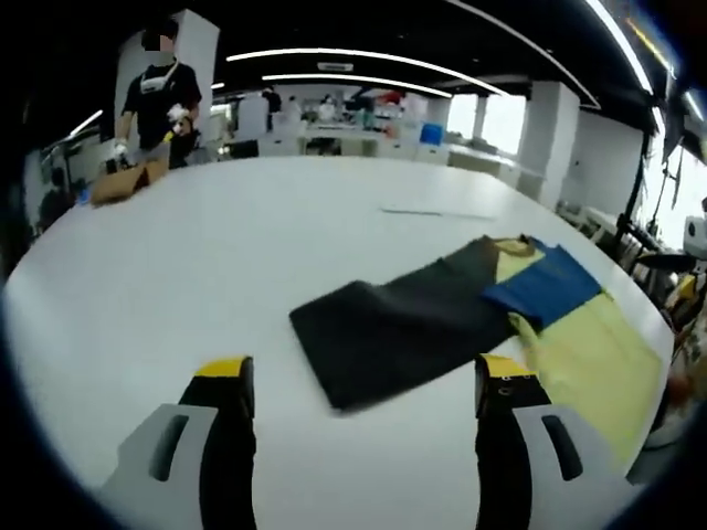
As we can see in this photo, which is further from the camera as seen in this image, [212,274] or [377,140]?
[377,140]

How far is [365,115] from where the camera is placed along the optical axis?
5.20m

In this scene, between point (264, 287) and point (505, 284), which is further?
point (505, 284)

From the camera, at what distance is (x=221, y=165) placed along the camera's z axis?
2.666 feet

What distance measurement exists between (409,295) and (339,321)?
0.280 feet

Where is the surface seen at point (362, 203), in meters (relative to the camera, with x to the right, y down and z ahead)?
(-0.001, -0.116, 0.473)

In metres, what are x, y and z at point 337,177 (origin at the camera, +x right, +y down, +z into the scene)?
(-0.074, -0.238, 0.642)

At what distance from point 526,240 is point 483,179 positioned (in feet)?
2.12

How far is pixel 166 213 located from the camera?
0.39 metres

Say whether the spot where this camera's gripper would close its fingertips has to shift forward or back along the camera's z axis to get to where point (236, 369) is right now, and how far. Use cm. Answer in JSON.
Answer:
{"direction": "back", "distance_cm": 3.8}

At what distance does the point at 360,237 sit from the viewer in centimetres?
35.2

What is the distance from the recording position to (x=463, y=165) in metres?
3.02

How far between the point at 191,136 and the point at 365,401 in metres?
1.41

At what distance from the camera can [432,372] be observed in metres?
0.17

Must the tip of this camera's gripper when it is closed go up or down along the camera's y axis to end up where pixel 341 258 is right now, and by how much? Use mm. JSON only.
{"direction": "up", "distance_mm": 52}

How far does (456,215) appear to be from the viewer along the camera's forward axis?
47.6 cm

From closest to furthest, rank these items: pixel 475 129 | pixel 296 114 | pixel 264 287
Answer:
pixel 264 287 < pixel 296 114 < pixel 475 129

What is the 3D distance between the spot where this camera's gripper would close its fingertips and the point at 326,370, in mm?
58

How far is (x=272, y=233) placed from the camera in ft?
1.12

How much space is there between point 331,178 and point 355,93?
6.33 metres

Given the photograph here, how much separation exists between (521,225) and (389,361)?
0.52 m

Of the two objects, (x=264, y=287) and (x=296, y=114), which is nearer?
(x=264, y=287)

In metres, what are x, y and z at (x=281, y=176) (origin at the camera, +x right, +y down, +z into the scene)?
(-0.243, -0.248, 0.632)

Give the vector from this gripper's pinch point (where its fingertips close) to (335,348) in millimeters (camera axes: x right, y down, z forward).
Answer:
(-20, 22, 57)

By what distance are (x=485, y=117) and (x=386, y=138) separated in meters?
4.43

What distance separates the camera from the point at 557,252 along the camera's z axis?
371mm

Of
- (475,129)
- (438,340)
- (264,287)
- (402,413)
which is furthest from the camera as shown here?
(475,129)
